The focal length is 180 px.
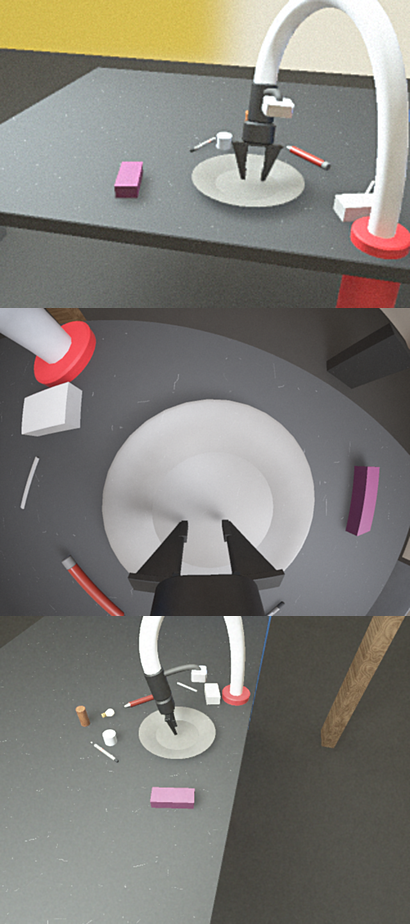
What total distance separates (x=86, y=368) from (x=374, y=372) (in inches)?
67.46

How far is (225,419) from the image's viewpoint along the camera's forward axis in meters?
0.155

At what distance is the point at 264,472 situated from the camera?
17.0 centimetres

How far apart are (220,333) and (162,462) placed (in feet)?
4.119

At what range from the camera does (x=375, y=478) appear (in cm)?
17.1

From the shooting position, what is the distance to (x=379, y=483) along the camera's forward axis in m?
0.204

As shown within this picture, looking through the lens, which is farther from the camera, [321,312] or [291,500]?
[321,312]

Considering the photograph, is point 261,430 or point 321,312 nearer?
point 261,430

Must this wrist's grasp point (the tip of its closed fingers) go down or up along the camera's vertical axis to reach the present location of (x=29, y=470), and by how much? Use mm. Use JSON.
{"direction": "up", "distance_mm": 48}

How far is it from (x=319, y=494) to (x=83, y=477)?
27.2 cm

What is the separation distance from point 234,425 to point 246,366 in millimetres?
75

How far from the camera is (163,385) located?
0.161m

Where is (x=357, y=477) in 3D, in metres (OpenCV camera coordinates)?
(0.219, 0.022, 0.185)

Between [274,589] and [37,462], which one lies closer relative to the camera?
[37,462]

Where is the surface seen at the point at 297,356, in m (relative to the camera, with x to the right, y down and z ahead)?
(0.726, -0.832, 1.087)

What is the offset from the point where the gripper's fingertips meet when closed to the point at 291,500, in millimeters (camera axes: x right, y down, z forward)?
(91, -17, 8)

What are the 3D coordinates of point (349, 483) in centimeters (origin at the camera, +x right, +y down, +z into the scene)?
(20.7, 3.0, 19.2)

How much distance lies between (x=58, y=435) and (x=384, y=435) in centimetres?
50.3

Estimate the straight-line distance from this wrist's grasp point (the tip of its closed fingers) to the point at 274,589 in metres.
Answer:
0.151

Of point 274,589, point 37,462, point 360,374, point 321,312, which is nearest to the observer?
point 37,462

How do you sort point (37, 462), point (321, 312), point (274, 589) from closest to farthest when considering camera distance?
point (37, 462) < point (274, 589) < point (321, 312)

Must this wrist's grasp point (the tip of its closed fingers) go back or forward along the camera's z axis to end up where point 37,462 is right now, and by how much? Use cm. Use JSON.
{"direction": "back", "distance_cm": 1.8}

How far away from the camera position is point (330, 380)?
113.0 cm

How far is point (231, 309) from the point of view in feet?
3.341

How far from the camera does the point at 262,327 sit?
1049mm

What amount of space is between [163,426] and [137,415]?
36 mm

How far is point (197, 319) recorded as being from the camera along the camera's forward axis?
0.993 m
